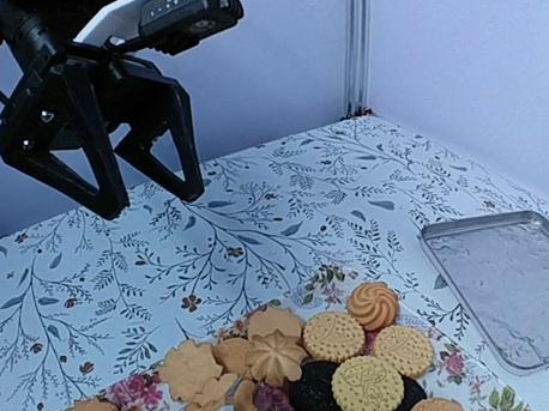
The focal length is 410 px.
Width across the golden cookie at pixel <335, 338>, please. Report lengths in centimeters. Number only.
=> 4.6
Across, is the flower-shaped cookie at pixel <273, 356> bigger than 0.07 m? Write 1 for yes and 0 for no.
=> 0
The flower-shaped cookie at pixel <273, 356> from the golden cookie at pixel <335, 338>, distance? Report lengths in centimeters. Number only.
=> 5.4
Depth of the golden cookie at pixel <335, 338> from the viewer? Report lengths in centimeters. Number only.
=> 28.8
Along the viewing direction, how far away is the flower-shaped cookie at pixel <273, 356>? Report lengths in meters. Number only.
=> 0.264
